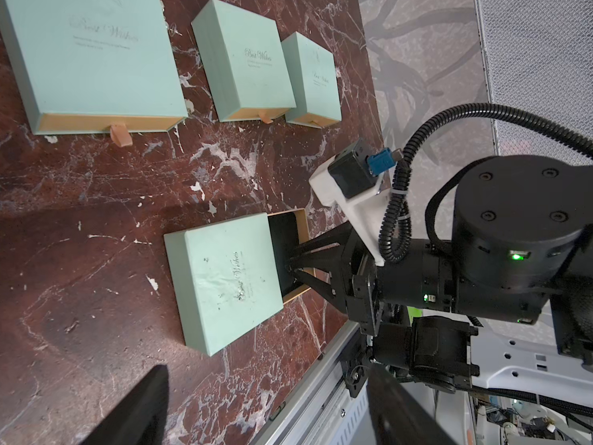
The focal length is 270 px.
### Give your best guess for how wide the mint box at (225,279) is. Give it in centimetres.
9.6 centimetres

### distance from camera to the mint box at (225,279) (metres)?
0.218 metres

